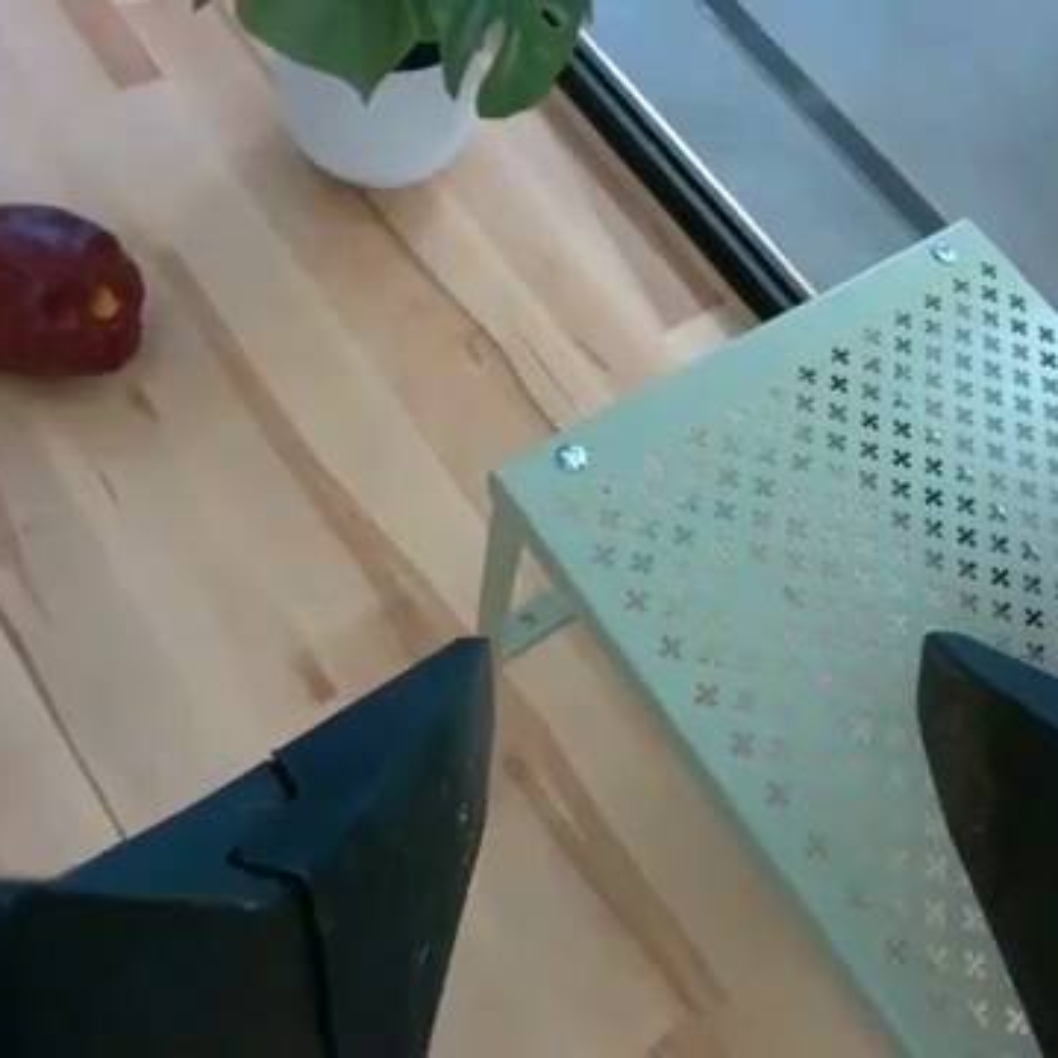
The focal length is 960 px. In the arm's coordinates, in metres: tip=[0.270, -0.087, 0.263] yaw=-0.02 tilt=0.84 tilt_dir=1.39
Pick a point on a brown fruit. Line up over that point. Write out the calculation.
Brown fruit: pixel (13, 277)
Spot straight below the gripper: (536, 905)
Error right in the image ~ -0.210 m
Error up in the image ~ 0.205 m
Image right, in the arm's axes = (cos(yaw), sin(yaw)) = (cos(-0.02), sin(-0.02)) = (1.000, -0.020)
Image up, in the arm's axes = (-sin(yaw), cos(yaw)) = (0.020, 1.000)
Move = error right * image right + error up * image up = -0.210 * (1.000, -0.020) + 0.205 * (0.020, 1.000) = (-0.206, 0.209) m
Goal = tip + move = (0.270, -0.087) + (-0.206, 0.209) = (0.064, 0.122) m
Distance to move = sqrt((-0.206)**2 + 0.209**2) = 0.293 m
Lined up already (within 0.02 m)? 0.293 >= 0.02, so no
